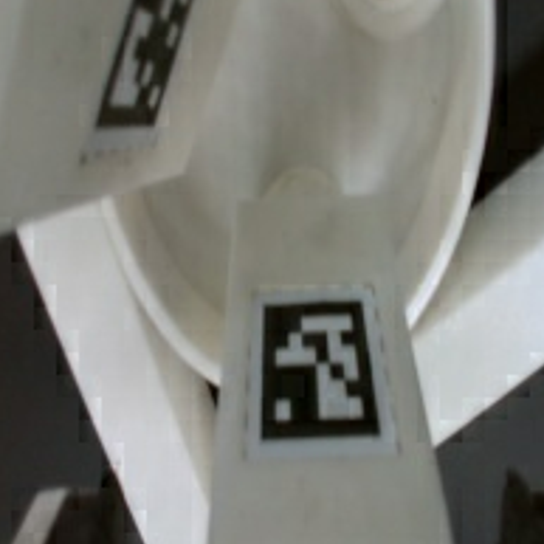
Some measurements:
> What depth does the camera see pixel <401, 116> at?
about 5.1 in
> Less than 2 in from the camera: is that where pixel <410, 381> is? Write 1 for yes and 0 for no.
0
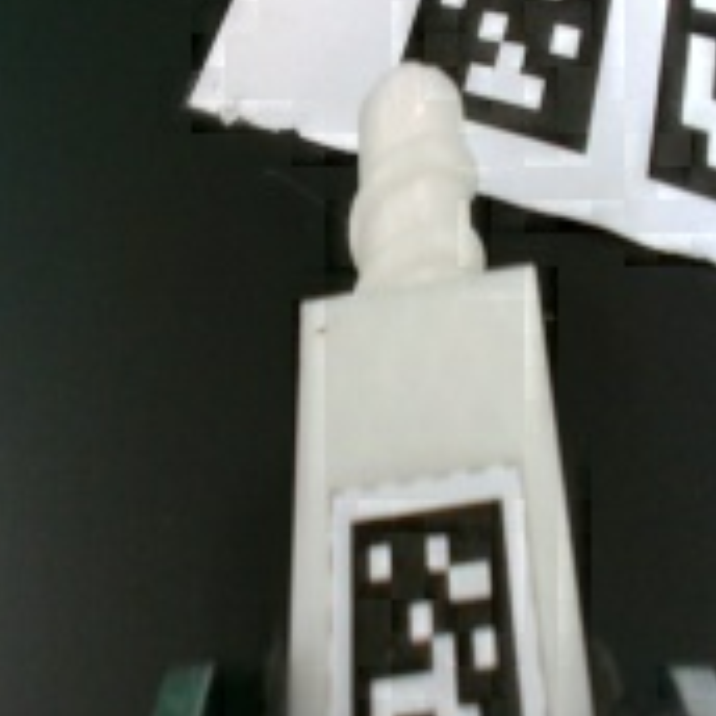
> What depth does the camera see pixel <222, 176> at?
about 6.4 in
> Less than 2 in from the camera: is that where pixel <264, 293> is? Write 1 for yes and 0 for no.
0
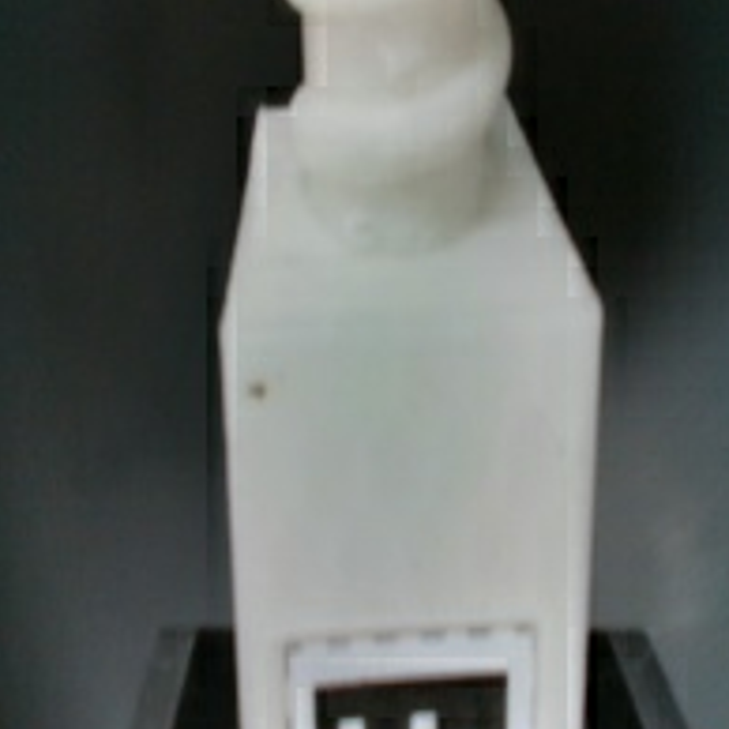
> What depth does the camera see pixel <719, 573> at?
about 4.4 in
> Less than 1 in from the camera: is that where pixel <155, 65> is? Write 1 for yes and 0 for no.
0
